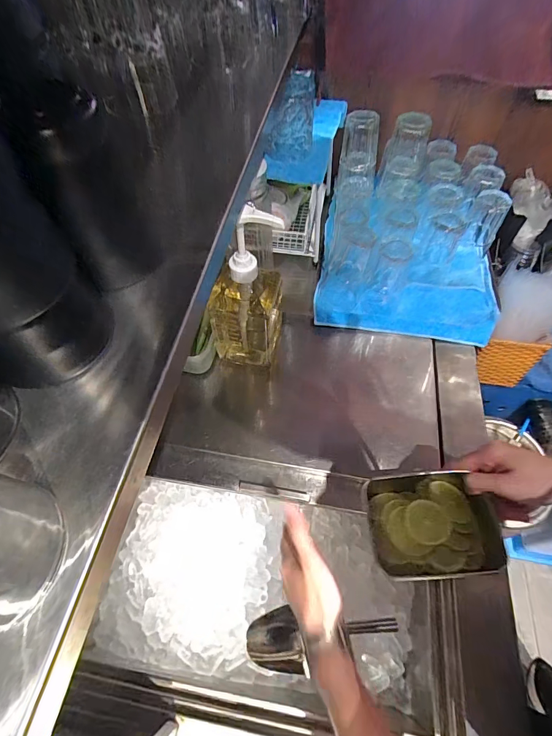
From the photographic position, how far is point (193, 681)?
458 millimetres

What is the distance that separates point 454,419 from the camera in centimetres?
59.1

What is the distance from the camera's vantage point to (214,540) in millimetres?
588

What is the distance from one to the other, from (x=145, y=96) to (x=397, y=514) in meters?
0.57

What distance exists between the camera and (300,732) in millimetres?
404

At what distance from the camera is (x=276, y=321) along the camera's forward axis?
2.216 feet

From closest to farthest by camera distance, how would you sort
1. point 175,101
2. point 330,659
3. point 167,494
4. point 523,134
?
point 330,659, point 175,101, point 167,494, point 523,134

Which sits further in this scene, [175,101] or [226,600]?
[226,600]

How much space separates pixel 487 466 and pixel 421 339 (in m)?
0.31

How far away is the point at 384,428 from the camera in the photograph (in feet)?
1.92

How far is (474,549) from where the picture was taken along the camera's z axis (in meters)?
0.39

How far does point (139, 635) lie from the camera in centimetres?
51.0

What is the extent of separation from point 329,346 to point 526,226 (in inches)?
21.78

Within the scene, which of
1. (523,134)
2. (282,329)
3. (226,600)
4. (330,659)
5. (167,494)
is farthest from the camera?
(523,134)

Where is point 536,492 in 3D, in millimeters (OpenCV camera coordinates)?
(255, 122, 358)

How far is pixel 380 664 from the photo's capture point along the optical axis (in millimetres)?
521

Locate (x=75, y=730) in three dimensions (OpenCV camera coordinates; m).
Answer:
(-0.209, 0.378, 0.381)

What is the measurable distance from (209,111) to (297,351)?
385mm

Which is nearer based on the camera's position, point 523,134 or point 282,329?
point 282,329

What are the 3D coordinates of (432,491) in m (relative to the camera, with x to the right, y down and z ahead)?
(0.182, 0.144, 0.425)

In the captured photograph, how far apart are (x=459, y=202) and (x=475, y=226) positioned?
5.5 cm

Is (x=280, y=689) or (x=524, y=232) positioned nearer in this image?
(x=280, y=689)

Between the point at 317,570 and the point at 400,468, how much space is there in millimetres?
244
